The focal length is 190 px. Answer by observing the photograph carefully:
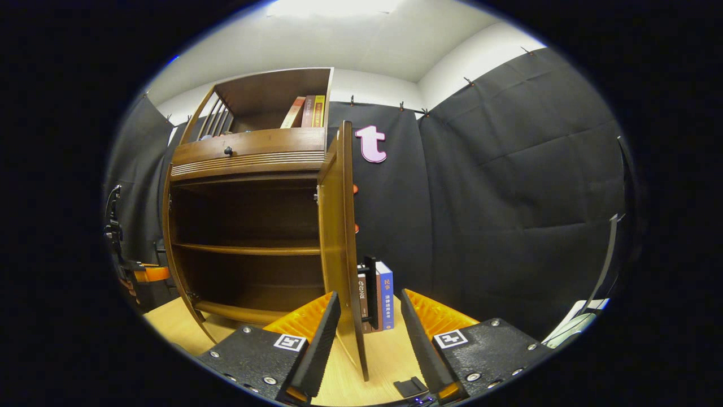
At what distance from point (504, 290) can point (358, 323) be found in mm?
785

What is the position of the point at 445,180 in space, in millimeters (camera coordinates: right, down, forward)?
(524, -200, 1052)

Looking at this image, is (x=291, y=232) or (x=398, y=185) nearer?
(x=291, y=232)

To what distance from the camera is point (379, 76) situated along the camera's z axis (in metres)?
1.93

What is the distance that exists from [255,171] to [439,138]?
45.79 inches

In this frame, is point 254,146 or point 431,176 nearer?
point 254,146

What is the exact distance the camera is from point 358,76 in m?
1.85

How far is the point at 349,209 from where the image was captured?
0.19 meters

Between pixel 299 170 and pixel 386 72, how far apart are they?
2.59m

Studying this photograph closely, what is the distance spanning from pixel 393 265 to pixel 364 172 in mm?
665

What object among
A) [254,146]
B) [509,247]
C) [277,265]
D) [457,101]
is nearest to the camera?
[254,146]

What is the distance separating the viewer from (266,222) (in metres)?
0.72

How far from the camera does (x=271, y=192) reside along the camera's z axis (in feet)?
2.42

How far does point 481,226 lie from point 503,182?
27.4 centimetres

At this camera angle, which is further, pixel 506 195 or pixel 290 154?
pixel 506 195

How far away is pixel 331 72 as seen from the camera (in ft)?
1.83

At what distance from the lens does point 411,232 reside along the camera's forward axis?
107.7 cm

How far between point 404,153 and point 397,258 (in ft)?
2.53

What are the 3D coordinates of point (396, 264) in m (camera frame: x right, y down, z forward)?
(0.205, 0.390, 1.043)

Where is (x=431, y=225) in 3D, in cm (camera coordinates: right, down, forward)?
(43.7, 12.7, 110.2)

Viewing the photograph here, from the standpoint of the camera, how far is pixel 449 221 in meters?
1.01

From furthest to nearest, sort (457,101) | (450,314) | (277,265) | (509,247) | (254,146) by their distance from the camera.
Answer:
(457,101) > (277,265) > (509,247) > (254,146) > (450,314)

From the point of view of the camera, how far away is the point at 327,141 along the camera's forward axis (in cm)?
102.5
